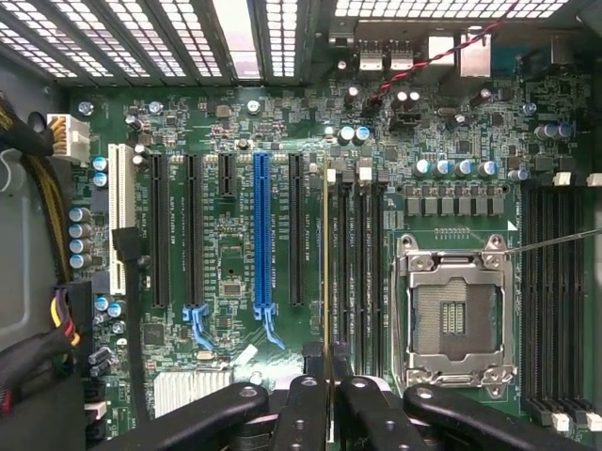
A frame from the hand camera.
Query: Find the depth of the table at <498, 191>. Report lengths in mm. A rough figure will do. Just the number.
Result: no table in this image
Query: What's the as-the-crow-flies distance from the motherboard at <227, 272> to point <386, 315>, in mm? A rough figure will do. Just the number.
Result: 101
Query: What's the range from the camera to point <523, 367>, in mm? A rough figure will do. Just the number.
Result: 230
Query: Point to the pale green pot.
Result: no pale green pot in this image
